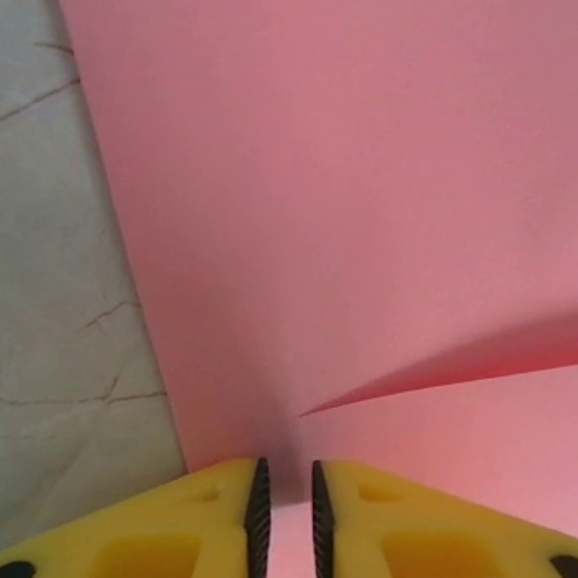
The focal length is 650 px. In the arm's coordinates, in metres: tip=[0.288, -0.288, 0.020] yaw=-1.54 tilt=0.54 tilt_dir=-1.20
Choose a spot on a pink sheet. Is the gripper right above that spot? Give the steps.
Pink sheet: pixel (459, 158)
Going straight down, the gripper lands at: (278, 480)
Offset right in the image ≈ 0.028 m
Offset up in the image ≈ 0.047 m
Image right, in the arm's axes = (cos(yaw), sin(yaw)) = (cos(-1.54), sin(-1.54)) = (0.031, -1.000)
Image up, in the arm's axes = (-sin(yaw), cos(yaw)) = (1.000, 0.031)
Move = offset right × image right + offset up × image up = 0.028 × (0.031, -1.000) + 0.047 × (1.000, 0.031) = (0.048, -0.027) m
Target = tip + move = (0.288, -0.288) + (0.048, -0.027) = (0.336, -0.315) m
Distance to move = √(0.048² + (-0.027)²) = 0.055 m
Lined up (within 0.02 m)? 0.055 ≥ 0.02, so no
